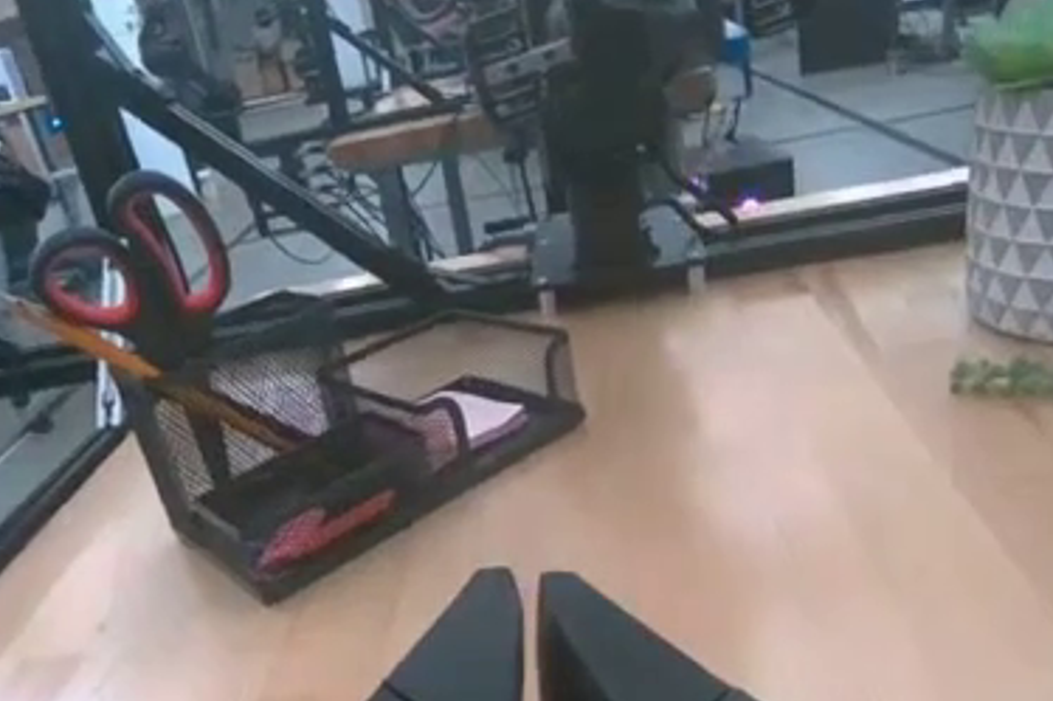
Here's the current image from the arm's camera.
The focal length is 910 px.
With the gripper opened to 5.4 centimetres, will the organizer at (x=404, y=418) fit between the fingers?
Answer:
no
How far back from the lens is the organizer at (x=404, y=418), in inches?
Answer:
The camera is 17.9 inches from the organizer at (x=404, y=418).
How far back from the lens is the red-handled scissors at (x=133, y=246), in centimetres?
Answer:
The depth is 38.1 centimetres.
